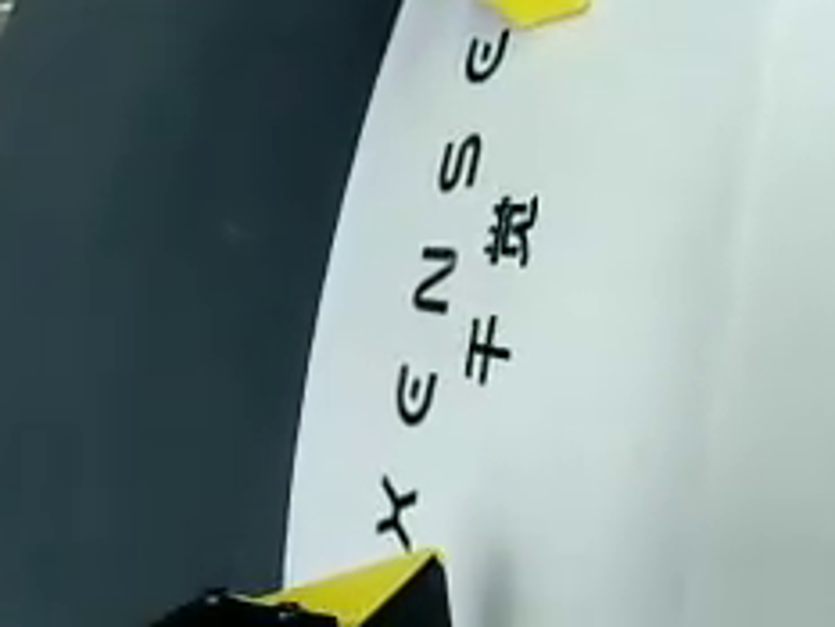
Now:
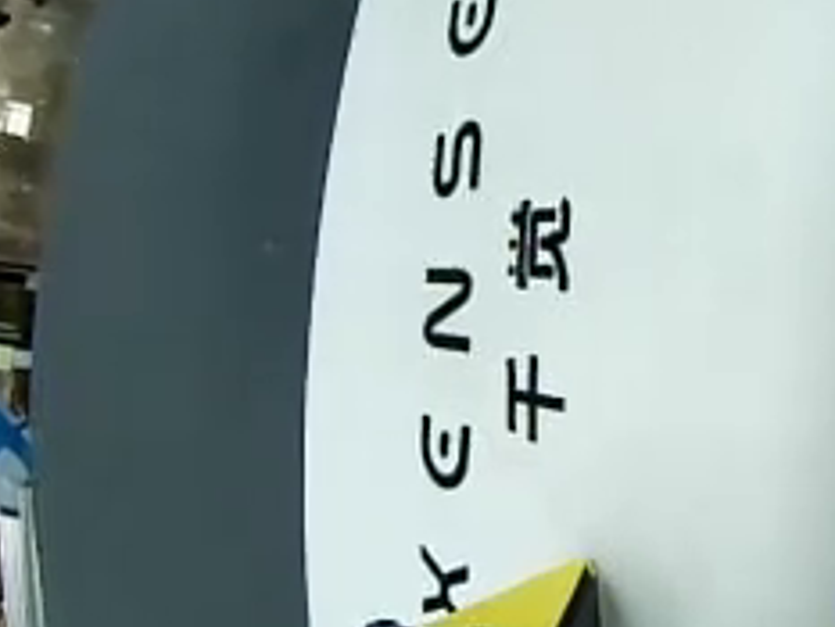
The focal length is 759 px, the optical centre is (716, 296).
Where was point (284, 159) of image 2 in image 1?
[261, 154]
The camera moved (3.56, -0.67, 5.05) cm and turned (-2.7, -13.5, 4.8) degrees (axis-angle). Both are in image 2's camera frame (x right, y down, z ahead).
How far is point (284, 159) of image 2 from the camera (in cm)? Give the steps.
In image 1: (261, 154)
Lens distortion: too large to triangulate
Depth by eye ≈ 23.7 cm
